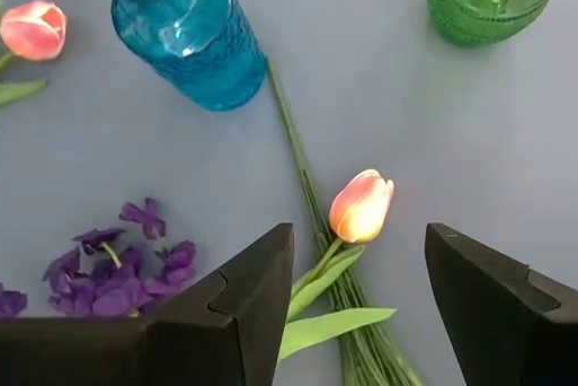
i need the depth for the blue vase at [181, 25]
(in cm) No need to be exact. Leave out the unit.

17

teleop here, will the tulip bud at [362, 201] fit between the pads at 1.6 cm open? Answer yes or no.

No.

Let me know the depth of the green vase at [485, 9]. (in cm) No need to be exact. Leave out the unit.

20

